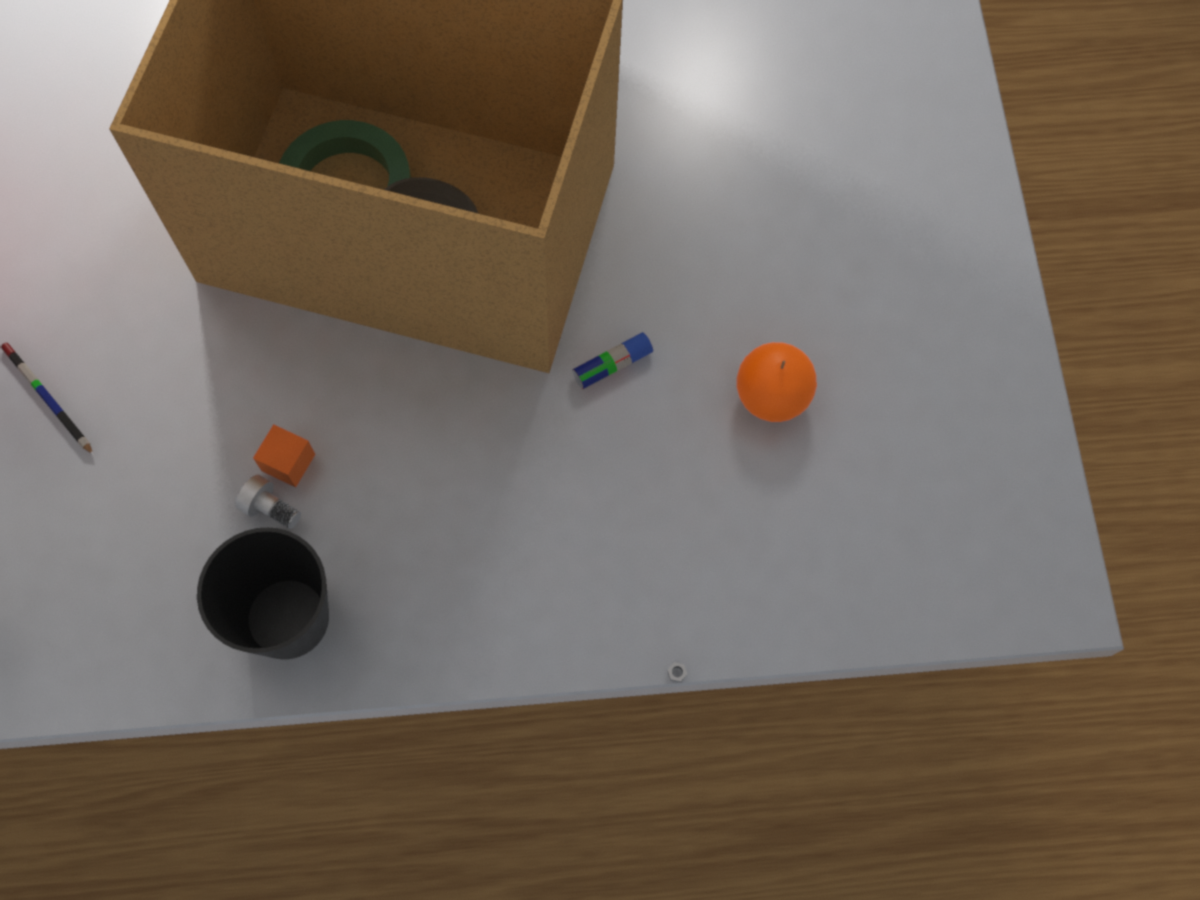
<question>Camera-to-pixel <1154, 658> range (mm)?</question>
<answer>1638 mm</answer>
<question>Checking: how far is the block near <284, 455> from the battery near <612, 360> (mm)?</question>
<answer>263 mm</answer>
<question>distance camera pixel <496, 869>
Report lengths in mm.</question>
<answer>1538 mm</answer>
